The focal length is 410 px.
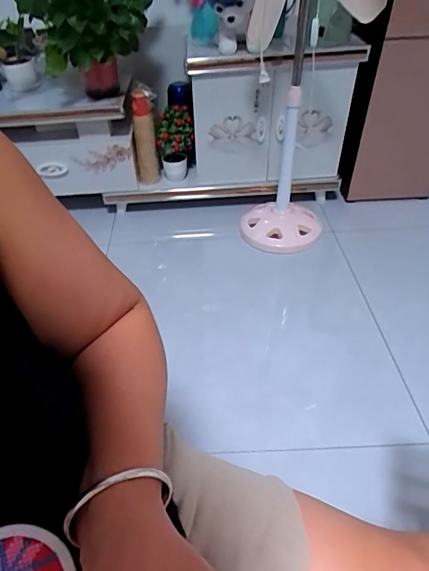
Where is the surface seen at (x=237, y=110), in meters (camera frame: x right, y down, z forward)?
(0.070, -0.551, 1.320)

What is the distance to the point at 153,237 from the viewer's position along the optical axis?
5.133 ft

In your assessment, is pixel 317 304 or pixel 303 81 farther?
pixel 317 304

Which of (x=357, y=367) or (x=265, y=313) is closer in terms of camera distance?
(x=357, y=367)

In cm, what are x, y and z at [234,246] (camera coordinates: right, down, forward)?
(7.3, -14.0, 150.1)

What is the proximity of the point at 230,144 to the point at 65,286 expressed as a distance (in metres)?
1.22

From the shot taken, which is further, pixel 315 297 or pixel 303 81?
pixel 315 297

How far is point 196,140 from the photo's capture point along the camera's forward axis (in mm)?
1411

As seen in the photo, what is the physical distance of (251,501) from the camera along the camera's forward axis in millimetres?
428

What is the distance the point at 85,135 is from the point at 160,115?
26.1cm

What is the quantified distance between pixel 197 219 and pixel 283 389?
28.03 inches

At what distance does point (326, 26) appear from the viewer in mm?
1141

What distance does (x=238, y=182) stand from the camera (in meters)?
1.47

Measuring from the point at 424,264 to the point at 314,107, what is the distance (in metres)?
0.71

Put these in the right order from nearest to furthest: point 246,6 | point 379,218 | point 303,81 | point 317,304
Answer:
point 246,6, point 303,81, point 317,304, point 379,218

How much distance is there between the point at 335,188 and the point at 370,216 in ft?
0.56

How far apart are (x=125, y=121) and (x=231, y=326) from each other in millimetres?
817

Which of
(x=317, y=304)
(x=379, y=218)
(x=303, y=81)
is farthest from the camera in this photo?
(x=379, y=218)

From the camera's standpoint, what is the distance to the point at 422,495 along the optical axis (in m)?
0.79

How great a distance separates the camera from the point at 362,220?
159.5 centimetres

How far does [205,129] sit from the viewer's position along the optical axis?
135.5 cm

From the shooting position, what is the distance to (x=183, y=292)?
1.61 m

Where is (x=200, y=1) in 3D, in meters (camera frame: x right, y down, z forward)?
(-0.047, -0.879, 1.309)
